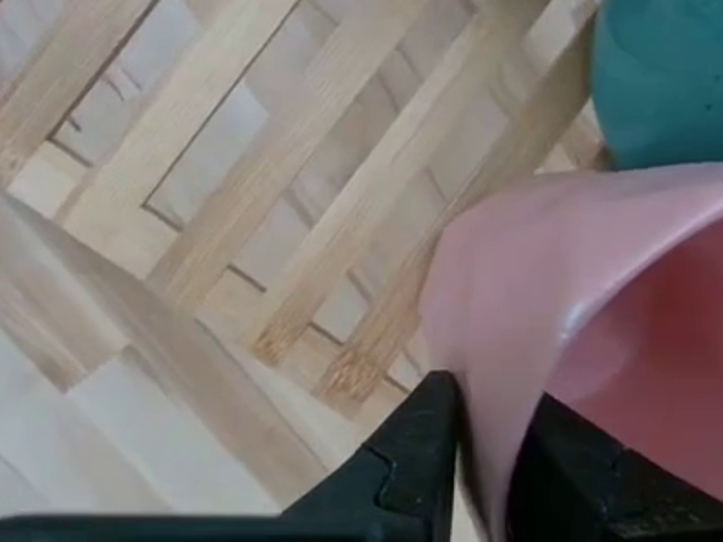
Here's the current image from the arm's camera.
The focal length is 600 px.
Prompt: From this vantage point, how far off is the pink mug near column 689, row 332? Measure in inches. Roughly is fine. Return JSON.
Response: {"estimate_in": 6}

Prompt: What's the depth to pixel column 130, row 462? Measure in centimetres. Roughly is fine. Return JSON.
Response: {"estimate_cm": 33}

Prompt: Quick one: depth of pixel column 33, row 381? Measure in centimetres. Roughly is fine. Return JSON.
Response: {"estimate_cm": 32}

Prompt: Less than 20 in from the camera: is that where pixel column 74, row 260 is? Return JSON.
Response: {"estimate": true}

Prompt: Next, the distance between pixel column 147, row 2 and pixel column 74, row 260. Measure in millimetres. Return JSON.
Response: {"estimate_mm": 202}

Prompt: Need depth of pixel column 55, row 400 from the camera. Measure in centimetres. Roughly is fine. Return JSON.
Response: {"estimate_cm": 33}

